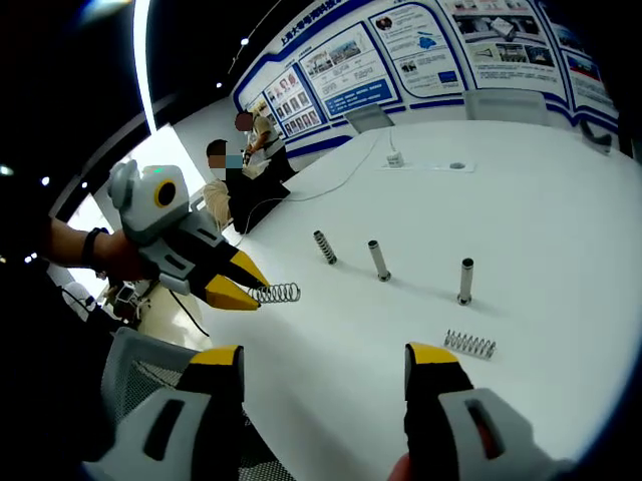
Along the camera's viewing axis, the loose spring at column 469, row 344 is 14.2 cm out.
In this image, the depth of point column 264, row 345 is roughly 25.3 cm.
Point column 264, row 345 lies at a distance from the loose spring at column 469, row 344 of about 24.2 cm.
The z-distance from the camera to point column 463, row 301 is 18.0 cm.
